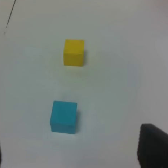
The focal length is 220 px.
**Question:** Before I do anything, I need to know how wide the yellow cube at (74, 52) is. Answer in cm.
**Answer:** 4cm.

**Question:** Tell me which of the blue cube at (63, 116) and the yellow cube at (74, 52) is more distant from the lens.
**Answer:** The yellow cube.

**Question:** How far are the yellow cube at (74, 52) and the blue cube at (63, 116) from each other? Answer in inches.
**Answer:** 6in.

